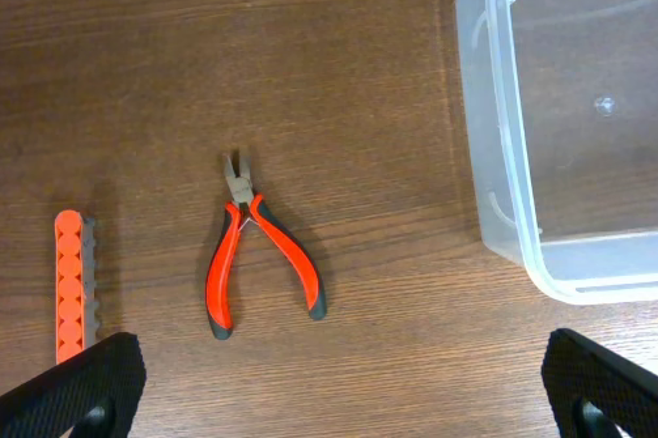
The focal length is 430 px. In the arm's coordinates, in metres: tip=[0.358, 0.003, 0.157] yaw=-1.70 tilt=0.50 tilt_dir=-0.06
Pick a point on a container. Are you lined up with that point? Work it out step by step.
Container: at (611, 54)
Where the gripper would land: (354, 270)
Offset right in the image ≈ 0.158 m
Offset up in the image ≈ 0.134 m
Image right, in the arm's axes = (cos(yaw), sin(yaw)) = (cos(-1.70), sin(-1.70)) = (-0.129, -0.992)
Image up, in the arm's axes = (-sin(yaw), cos(yaw)) = (0.992, -0.129)
Move = offset right · image right + offset up · image up = 0.158 · (-0.129, -0.992) + 0.134 · (0.992, -0.129) = (0.113, -0.174) m
New position = tip + move = (0.358, 0.003) + (0.113, -0.174) = (0.471, -0.171) m
Length of the move = √(0.113² + (-0.174)²) = 0.207 m
Lined up (within 0.02 m)? 0.207 ≥ 0.02, so no
